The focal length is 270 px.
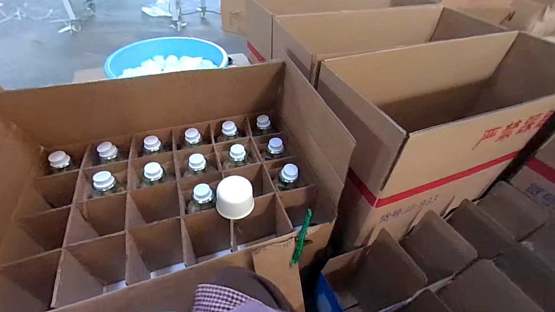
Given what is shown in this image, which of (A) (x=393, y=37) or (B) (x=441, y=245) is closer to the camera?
(B) (x=441, y=245)

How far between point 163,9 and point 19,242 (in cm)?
228.5

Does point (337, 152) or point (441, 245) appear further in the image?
point (441, 245)

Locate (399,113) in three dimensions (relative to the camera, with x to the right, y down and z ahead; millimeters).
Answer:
(504, -176, 1118)

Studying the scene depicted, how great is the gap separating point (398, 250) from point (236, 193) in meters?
0.367

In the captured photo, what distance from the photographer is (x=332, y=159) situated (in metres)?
0.570

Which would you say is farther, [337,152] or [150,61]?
[150,61]

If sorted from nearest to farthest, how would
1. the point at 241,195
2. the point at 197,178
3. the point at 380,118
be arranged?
the point at 380,118 → the point at 241,195 → the point at 197,178

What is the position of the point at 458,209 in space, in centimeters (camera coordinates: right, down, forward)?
(47.2, 14.0, 70.2)

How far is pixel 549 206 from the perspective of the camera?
631 millimetres

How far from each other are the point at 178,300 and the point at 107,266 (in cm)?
25.2

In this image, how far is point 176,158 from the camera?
2.395 feet

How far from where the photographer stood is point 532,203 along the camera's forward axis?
0.663m

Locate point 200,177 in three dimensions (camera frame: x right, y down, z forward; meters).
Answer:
(-0.198, 0.056, 0.698)

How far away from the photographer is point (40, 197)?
66.1 centimetres

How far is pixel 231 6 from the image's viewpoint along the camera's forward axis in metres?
2.148

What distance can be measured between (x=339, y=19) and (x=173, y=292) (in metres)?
0.996

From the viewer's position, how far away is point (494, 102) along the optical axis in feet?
2.796

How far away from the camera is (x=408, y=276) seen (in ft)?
1.859

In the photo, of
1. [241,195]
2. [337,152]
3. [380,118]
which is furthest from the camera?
[241,195]

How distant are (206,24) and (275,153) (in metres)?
2.159

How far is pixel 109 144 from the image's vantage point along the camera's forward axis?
2.341ft

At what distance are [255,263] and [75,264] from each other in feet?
1.281
